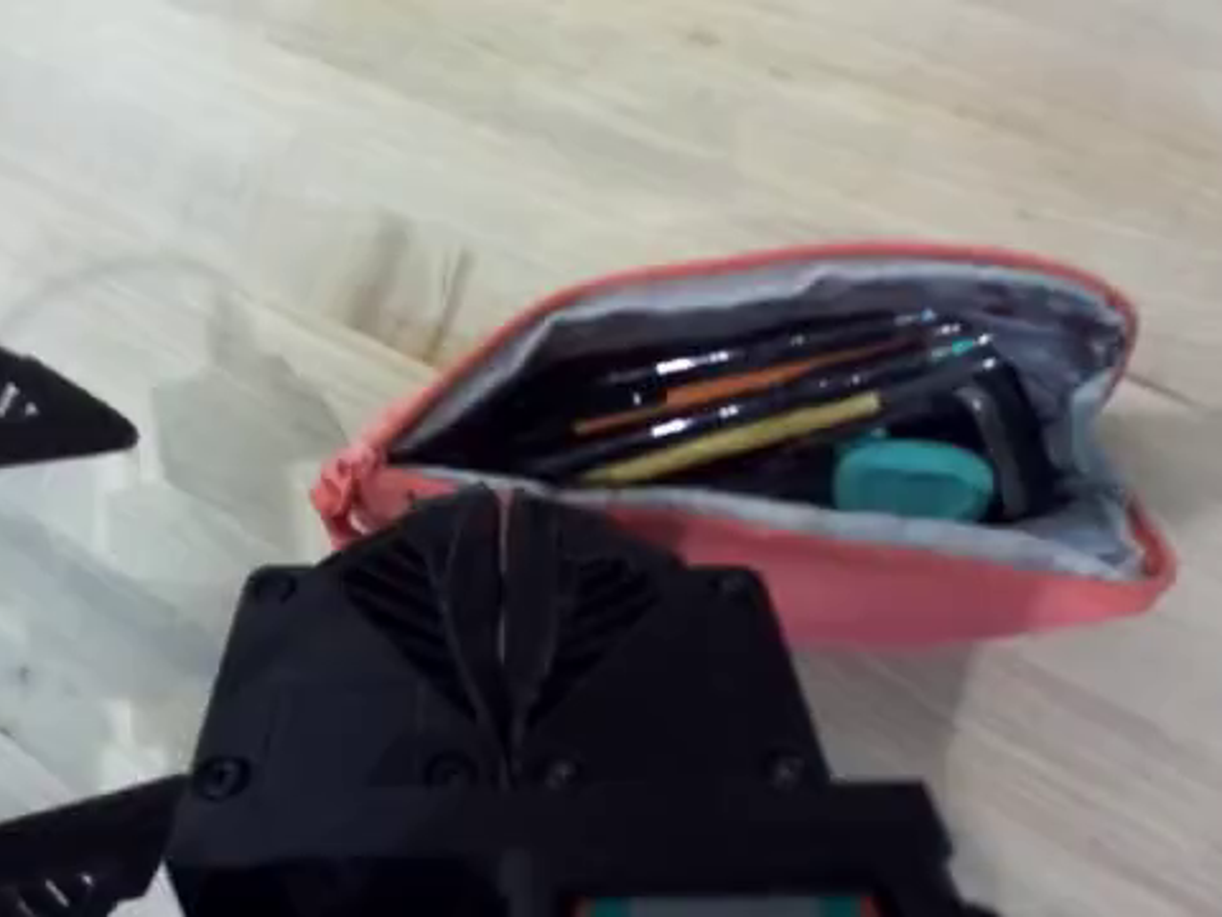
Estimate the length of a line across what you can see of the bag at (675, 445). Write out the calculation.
Real size ≈ 19.9 cm
Edge pixels: (355, 445), (1095, 445)
Size in the image = 1095 - 355 = 740 px
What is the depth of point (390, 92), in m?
0.363
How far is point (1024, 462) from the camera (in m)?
0.259
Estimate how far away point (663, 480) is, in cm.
28.7
